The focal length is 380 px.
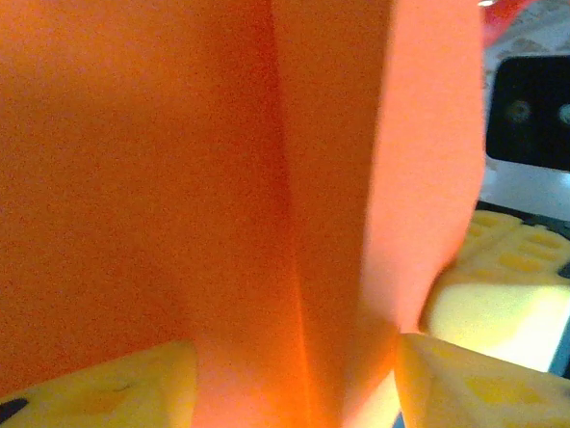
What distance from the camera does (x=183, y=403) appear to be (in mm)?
80

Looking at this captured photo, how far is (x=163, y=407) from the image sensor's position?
0.225 feet

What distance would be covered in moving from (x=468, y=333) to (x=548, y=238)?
0.05 metres

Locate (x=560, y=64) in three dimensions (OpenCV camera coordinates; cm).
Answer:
(10.1, -5.5, 13.5)

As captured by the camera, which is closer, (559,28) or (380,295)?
(380,295)

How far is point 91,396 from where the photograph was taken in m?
0.07

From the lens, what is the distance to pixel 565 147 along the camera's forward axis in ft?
0.46

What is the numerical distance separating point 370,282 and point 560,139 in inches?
4.51

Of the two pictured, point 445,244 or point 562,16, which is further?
point 562,16

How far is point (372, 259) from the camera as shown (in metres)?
0.08

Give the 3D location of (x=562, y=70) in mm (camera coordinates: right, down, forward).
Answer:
(101, -52, 135)

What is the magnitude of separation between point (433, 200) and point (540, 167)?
0.10m

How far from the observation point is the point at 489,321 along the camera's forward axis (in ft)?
0.30

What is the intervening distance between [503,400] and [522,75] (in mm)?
130

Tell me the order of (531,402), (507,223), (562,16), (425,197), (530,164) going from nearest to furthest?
1. (531,402)
2. (425,197)
3. (507,223)
4. (530,164)
5. (562,16)

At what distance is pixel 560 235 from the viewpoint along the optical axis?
118mm

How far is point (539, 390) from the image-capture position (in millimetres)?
63

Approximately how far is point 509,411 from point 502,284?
1.49 inches

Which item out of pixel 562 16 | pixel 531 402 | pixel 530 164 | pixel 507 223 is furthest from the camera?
pixel 562 16

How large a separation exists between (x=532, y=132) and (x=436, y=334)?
0.10 meters

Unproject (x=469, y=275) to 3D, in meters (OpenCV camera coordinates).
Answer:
(0.047, 0.015, 0.094)

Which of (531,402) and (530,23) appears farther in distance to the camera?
(530,23)

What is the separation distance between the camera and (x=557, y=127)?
0.14 m
